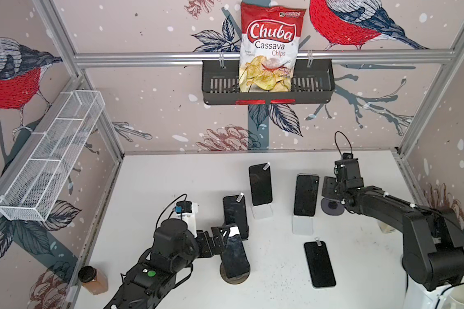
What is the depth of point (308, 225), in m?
1.005
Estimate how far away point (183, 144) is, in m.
1.254
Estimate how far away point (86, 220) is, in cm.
105.4
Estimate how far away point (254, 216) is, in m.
1.029
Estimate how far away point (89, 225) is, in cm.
107.0
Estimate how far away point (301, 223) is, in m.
1.012
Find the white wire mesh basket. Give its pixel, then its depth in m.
(72, 125), 0.890 m
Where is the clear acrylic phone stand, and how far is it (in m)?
(302, 225), 1.008 m
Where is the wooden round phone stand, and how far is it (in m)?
(235, 280), 0.865 m
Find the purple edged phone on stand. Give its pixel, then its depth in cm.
(235, 212), 93.3 cm
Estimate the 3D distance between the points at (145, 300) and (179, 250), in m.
0.118
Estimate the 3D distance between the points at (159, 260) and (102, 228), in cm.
50.2
